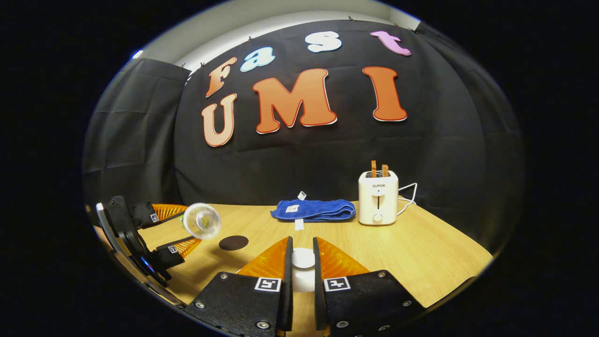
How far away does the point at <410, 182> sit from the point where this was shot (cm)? 48.6 centimeters.
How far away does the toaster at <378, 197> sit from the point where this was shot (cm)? 34.1 centimeters.
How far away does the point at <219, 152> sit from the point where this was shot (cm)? 69.8 centimeters.
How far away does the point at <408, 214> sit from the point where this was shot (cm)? 36.0 centimeters.
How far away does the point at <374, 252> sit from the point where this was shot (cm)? 24.2 centimeters.
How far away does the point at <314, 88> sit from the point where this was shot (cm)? 52.8 centimeters.
